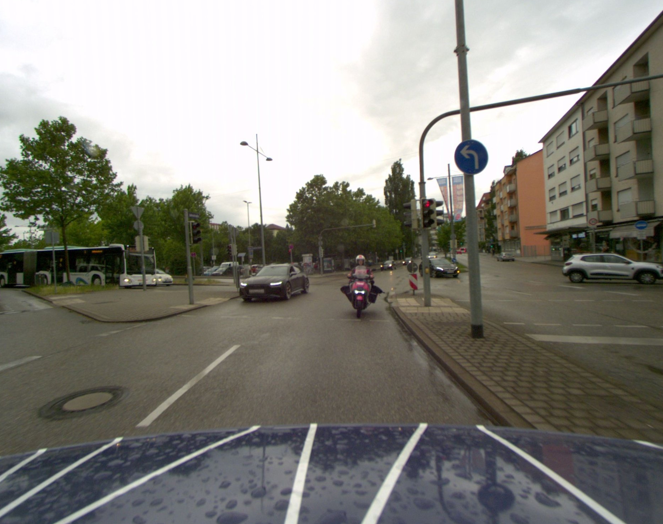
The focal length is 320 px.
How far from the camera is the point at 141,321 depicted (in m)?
9.08

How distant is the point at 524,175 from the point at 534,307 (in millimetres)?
60760

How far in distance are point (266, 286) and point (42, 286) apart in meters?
17.9

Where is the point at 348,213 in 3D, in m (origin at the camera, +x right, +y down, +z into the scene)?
(2.15, -6.46, 43.56)

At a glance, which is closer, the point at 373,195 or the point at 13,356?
the point at 13,356

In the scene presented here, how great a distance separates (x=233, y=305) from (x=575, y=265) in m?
16.7

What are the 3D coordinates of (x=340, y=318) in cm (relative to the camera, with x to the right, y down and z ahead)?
(20, 160, 924)

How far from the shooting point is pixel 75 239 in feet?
100

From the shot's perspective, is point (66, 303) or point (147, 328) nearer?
point (147, 328)

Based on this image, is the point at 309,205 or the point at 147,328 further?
the point at 309,205

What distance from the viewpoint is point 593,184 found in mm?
30448

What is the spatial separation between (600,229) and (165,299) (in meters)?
36.9

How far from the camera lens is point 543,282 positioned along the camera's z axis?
1893 cm

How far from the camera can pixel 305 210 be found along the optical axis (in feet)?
137

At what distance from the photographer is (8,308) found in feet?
40.2

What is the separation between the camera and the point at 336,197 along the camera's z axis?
1802 inches

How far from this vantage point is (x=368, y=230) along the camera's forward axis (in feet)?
189

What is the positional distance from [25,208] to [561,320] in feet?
76.9

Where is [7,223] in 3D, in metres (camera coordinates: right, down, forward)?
(-44.74, -5.33, 42.29)

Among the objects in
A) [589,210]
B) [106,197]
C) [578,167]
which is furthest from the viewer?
[578,167]

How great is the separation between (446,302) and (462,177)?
22.5 feet

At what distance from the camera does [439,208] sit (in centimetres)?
937

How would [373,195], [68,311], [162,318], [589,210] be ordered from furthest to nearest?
[373,195]
[589,210]
[68,311]
[162,318]
